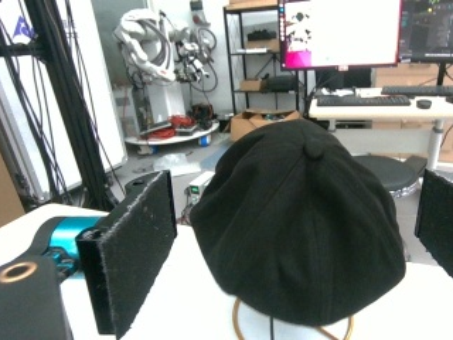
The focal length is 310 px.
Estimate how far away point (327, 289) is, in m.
0.250
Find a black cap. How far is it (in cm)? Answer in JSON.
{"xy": [296, 230], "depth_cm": 25.9}
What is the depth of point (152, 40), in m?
2.711
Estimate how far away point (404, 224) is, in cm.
169.1
